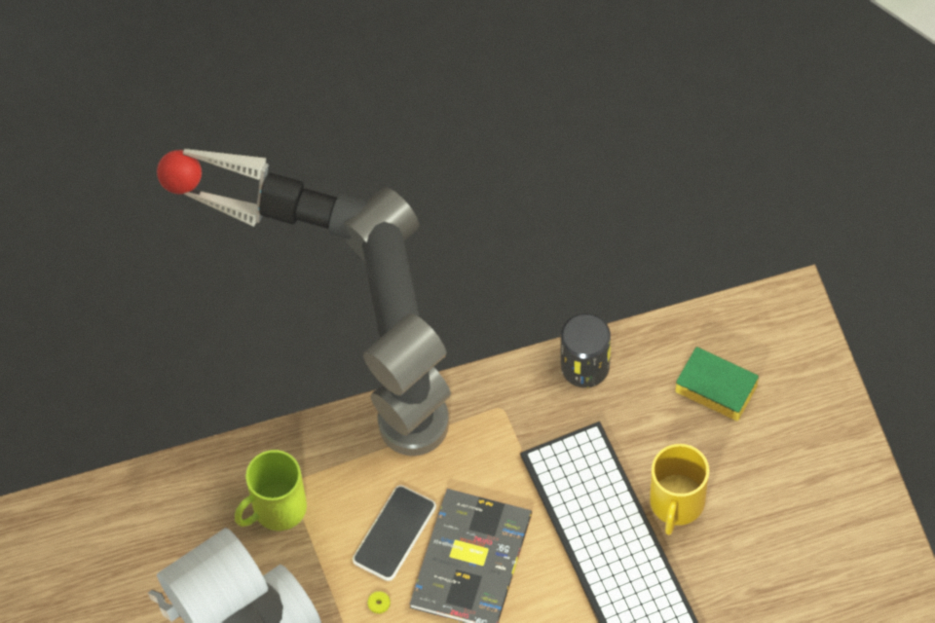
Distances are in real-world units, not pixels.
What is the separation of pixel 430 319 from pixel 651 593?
115.2 centimetres

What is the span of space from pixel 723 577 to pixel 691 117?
4.600 ft

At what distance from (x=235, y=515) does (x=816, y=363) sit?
0.907 metres

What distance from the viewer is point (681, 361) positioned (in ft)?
14.247

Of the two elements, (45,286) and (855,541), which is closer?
(855,541)

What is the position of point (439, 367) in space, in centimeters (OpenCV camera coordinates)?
(-5.0, 10.0, 514.3)

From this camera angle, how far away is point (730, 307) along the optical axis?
4382mm

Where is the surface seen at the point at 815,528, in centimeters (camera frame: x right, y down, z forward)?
(51.1, 31.8, 421.2)

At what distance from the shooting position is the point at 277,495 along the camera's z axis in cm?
425.5

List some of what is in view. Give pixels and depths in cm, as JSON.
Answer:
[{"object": "mug", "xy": [679, 485], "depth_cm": 424.5}, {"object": "phone", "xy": [393, 532], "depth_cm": 421.8}]

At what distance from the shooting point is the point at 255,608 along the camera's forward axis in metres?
3.728

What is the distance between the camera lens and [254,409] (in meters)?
5.115

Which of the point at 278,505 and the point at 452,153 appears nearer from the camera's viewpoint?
the point at 278,505

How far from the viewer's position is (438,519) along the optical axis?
4.219 m

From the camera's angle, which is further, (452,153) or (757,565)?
(452,153)

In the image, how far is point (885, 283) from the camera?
519.3 centimetres

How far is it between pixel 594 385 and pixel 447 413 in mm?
229

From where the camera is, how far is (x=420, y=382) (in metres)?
4.125
